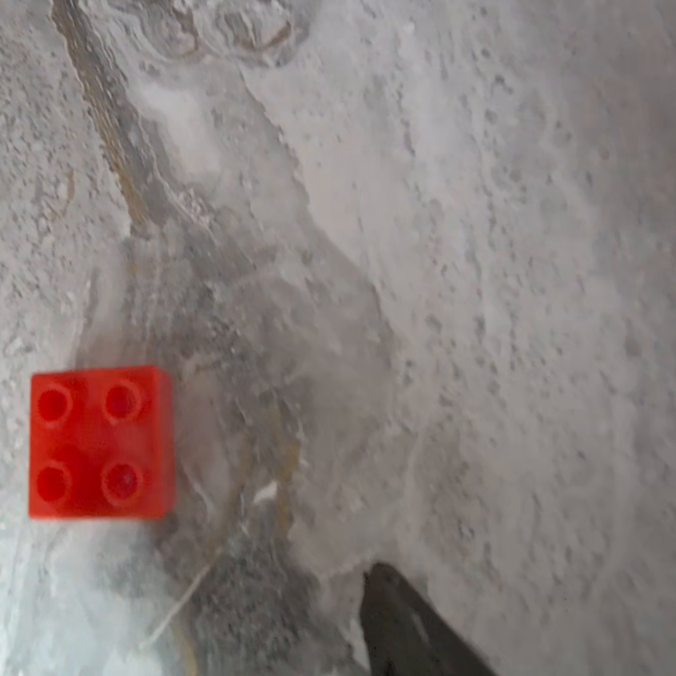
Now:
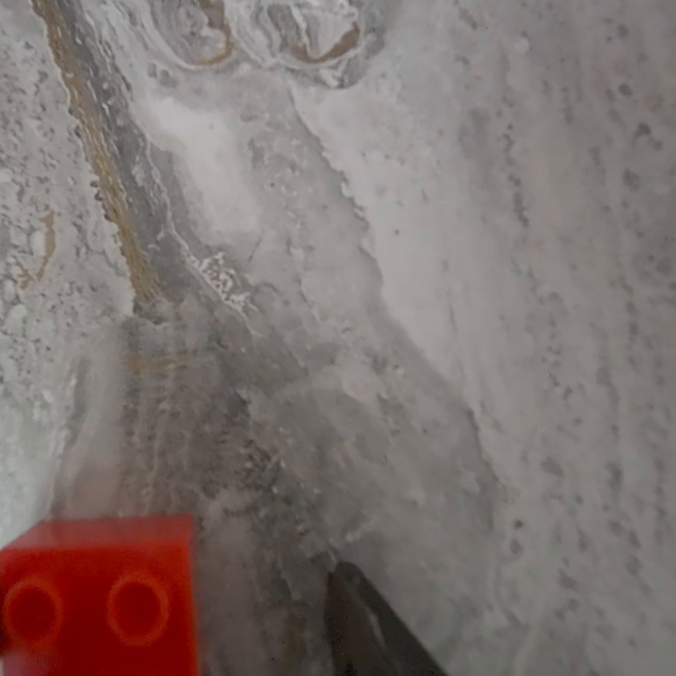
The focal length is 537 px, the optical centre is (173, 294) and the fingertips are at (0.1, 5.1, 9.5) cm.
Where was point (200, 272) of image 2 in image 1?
[178, 203]
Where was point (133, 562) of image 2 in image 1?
[120, 374]
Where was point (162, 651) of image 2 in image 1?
[136, 427]
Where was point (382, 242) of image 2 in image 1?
[308, 173]
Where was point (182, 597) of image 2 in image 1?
[150, 393]
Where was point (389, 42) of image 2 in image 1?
[312, 32]
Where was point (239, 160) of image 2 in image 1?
[204, 123]
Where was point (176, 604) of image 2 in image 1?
[146, 397]
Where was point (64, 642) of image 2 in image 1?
[71, 422]
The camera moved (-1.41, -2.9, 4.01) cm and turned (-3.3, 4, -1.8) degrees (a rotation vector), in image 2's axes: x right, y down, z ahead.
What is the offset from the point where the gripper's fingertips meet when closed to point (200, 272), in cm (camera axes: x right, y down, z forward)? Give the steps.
Match in image 1: (178, 203)
Lens distortion: small
Without the rotation = (178, 203) rotated by (3.3, -4, 1.8) degrees = (144, 170)
Shift in y = 170 - 272 = -102 px
Pixels from centre = 170 - 294 = -124 px
Depth = (focal length * move down - pixels from centre * move ahead) / shift = (537 * (-2.9) - (-124) * 4.01) / (-102) = (-1557.3 - (-497.24)) / (-102) = -1060.06 / (-102) = 10.4 cm
Right of the camera = (x - centre x) * depth / focal length = (200 - 173) * 10.4 / 537 = 0.5 cm
Down from the camera = (y - centre y) * depth / focal length = (272 - 294) * 10.4 / 537 = -0.4 cm
From the fingertips = (right, down, depth) - fingertips = (0.5, -0.4, 10.4) - (0.1, 5.1, 9.5) = (0.4, -5.5, 0.9) cm
Would closing now pinch that exact spot? no
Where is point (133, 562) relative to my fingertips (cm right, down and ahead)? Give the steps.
Match in image 1: (120, 374)
Lens distortion: small
Without the rotation = (120, 374) rotated by (3.3, -4, 1.8) degrees = (80, 341)
Shift in y = 341 - 562 = -221 px
Pixels from centre = 341 - 294 = 47 px
Depth = (focal length * move down - pixels from centre * move ahead) / shift = (537 * (-2.9) - 47 * 4.01) / (-221) = (-1557.3 - 188.47) / (-221) = -1745.77 / (-221) = 7.9 cm
Right of the camera: about -0.6 cm
Down from the camera: about 3.7 cm
From the fingertips = (right, down, depth) - fingertips = (-0.6, 3.7, 7.9) - (0.1, 5.1, 9.5) = (-0.7, -1.4, -1.6) cm
Would closing now pinch that exact spot? no
